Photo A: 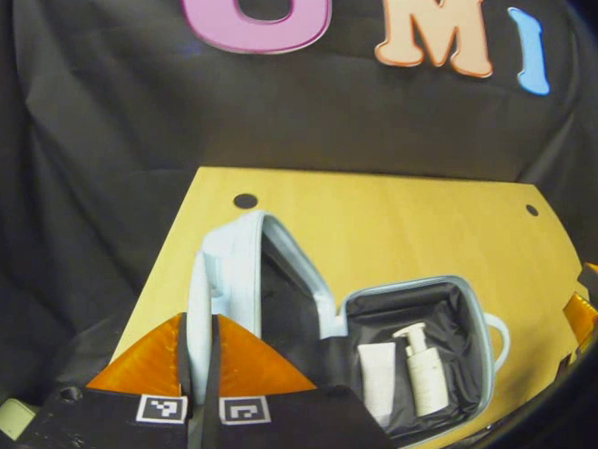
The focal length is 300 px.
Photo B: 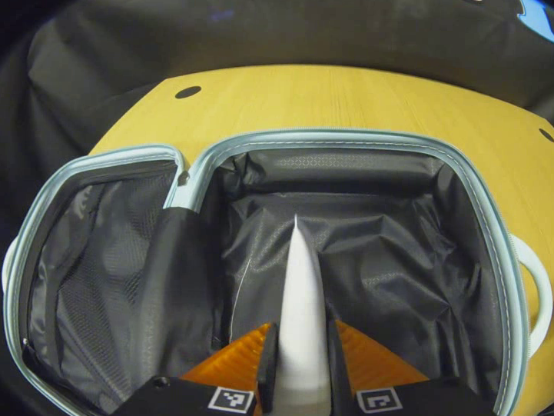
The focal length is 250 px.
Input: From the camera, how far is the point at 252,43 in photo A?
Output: 43.8cm.
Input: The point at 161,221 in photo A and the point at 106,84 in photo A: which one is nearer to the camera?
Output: It's the point at 106,84 in photo A.
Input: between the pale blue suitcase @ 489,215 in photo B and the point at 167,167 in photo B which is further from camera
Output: The farther one is the point at 167,167 in photo B.
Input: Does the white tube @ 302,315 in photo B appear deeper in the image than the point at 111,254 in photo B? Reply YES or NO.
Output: NO.
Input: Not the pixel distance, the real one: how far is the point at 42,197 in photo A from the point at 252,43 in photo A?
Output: Around 63.4cm, point to point.
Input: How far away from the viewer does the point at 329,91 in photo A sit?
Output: That's 54.0cm.
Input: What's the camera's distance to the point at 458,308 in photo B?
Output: Estimated at 13.6cm.
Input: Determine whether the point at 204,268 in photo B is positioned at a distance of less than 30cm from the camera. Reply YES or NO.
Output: YES.
